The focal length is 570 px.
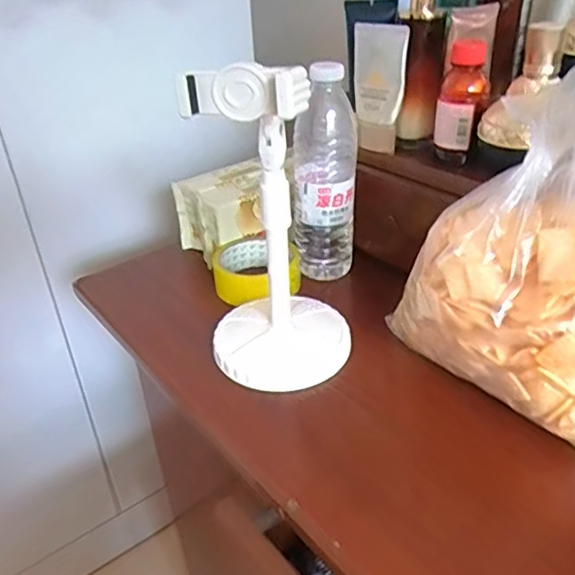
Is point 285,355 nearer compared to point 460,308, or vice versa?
point 460,308

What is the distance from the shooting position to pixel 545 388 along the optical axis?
38.7cm

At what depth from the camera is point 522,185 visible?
373 mm

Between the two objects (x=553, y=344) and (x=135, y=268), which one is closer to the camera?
(x=553, y=344)

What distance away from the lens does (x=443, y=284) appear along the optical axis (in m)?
0.404

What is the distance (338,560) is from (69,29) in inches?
28.39

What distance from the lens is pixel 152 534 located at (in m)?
1.142

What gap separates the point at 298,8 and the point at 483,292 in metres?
0.645

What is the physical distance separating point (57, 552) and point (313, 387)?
773 millimetres

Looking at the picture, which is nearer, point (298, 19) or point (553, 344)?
point (553, 344)

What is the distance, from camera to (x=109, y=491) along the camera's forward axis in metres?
1.042

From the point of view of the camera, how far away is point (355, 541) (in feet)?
1.204

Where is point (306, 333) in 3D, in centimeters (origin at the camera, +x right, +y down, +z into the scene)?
(1.8, 4.1, 51.2)

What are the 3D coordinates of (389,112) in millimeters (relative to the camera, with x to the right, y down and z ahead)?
(100, -171, 552)

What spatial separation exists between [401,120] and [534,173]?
0.697 feet

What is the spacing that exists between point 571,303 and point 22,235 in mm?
1182

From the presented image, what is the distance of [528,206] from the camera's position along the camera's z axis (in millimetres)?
374

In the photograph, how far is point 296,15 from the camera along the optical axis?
864 millimetres

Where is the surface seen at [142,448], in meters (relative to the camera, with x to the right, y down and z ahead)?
(-0.268, 0.298, 1.052)

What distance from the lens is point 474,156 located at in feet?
1.761

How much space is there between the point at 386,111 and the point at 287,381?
279mm

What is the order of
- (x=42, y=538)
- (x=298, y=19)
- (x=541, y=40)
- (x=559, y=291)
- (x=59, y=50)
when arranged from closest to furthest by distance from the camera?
(x=559, y=291)
(x=541, y=40)
(x=59, y=50)
(x=298, y=19)
(x=42, y=538)

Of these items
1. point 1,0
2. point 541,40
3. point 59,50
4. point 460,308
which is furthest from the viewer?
point 59,50
